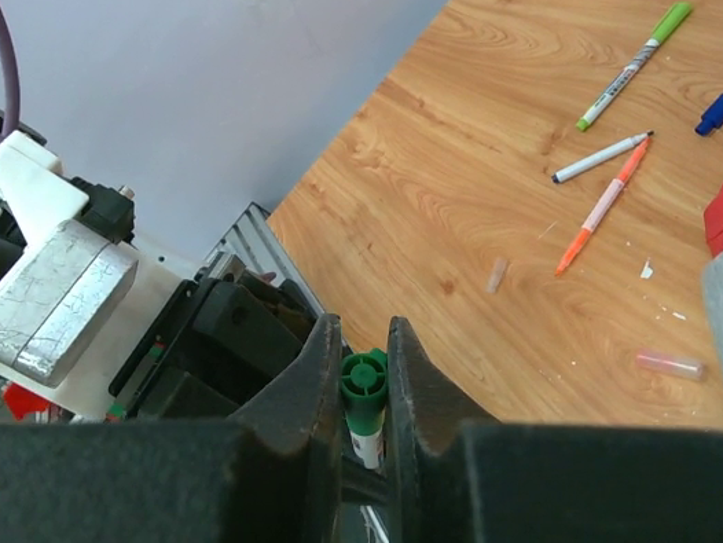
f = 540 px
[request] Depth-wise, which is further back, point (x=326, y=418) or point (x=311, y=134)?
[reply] Point (x=311, y=134) is the more distant one.
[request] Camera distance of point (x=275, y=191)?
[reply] Point (x=275, y=191) sits about 831 mm away.
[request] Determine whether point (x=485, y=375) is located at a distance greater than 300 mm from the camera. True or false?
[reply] True
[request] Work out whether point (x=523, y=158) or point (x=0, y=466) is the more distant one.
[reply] My answer is point (x=523, y=158).
